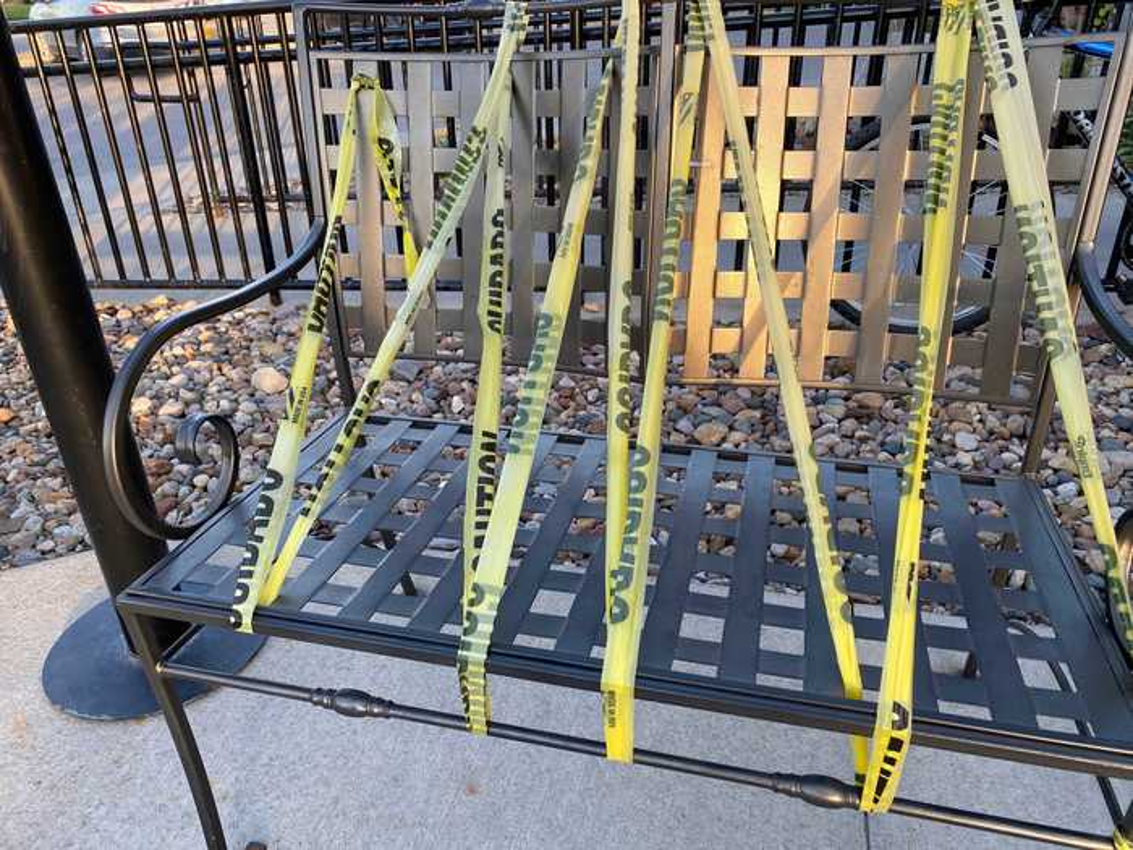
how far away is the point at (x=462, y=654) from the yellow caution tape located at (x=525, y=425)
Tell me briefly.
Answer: Best guess: 27 centimeters.
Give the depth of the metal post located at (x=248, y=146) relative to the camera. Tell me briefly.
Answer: Depth: 311 centimeters.
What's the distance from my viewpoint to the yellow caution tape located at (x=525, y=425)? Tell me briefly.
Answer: About 143 centimeters from the camera.
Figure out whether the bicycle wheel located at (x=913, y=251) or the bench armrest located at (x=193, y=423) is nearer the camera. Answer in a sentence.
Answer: The bench armrest is the nearer one.
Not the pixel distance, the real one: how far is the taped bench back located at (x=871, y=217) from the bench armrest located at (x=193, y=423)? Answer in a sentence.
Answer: They're about 90 centimeters apart.
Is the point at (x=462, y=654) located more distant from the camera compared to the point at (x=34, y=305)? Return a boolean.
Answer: False
